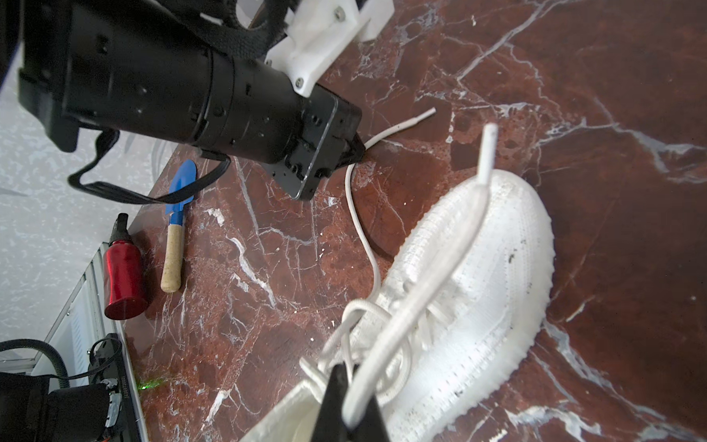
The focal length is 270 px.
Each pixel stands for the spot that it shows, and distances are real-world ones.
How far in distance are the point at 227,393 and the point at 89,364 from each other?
0.339 metres

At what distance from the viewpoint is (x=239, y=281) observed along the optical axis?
0.306 m

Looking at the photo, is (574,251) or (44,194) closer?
(574,251)

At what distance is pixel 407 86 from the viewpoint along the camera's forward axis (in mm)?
265

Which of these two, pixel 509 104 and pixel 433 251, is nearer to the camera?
pixel 433 251

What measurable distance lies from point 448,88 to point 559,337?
19.7 centimetres

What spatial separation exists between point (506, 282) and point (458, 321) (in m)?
0.034

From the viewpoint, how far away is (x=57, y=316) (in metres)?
0.539

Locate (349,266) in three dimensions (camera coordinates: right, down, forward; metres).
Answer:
(-0.004, 0.038, 0.242)

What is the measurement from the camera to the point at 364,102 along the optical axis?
0.287 m

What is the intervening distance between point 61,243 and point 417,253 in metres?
0.673

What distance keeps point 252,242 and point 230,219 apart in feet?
0.194

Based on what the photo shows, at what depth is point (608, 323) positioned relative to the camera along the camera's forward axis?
15.3 centimetres

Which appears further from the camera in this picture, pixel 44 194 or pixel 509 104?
pixel 44 194

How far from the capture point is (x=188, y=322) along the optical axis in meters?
0.330

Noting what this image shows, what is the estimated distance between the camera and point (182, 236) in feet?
1.252

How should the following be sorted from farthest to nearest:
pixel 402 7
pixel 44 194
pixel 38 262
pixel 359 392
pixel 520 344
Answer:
1. pixel 38 262
2. pixel 44 194
3. pixel 402 7
4. pixel 520 344
5. pixel 359 392

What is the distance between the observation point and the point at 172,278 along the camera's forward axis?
13.65 inches

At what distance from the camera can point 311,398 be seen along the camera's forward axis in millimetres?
154

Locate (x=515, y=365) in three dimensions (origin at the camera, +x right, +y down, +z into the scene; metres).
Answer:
(0.094, 0.079, 0.157)

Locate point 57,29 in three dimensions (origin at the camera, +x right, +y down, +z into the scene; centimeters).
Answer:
(-10.7, -6.5, 9.3)

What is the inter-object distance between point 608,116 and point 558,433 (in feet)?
0.603

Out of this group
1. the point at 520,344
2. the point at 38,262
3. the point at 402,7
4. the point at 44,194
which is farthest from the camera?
the point at 38,262
